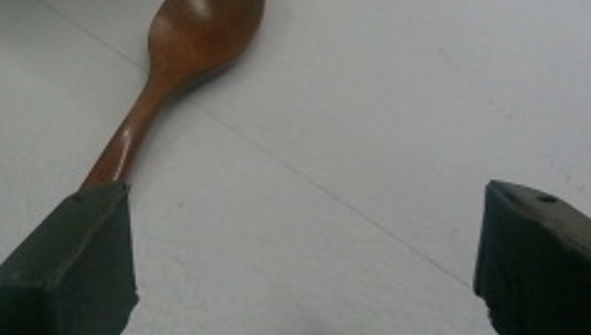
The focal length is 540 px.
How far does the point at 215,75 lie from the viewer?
205mm

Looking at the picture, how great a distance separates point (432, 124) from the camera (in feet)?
0.65

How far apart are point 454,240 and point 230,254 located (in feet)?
0.22

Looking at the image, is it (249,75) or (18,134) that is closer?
(18,134)

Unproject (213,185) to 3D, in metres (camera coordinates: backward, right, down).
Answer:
(-0.174, -0.027, 0.006)

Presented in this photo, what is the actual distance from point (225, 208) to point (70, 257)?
9.9 centimetres

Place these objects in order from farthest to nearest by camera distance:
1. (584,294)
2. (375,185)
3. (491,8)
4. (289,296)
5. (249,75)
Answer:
(491,8) → (249,75) → (375,185) → (289,296) → (584,294)

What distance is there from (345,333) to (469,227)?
5.4cm

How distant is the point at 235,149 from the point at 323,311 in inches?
2.56

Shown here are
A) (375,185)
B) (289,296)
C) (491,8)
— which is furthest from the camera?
(491,8)

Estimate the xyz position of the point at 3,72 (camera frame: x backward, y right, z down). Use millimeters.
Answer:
(-202, -114, -37)

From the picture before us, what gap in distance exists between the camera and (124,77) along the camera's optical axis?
20.4 cm

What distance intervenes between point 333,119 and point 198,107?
0.05 meters

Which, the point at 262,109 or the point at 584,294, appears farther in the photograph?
the point at 262,109

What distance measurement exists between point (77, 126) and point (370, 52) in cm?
11.7

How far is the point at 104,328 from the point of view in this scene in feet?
0.26

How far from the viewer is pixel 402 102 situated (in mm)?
203

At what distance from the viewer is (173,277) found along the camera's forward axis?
0.499 ft

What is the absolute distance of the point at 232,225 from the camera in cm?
16.5

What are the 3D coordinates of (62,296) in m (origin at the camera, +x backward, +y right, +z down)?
(-0.066, -0.030, 0.016)

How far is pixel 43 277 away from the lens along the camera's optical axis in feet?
0.21

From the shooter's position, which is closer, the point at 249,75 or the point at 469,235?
the point at 469,235

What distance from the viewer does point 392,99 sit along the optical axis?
0.20m
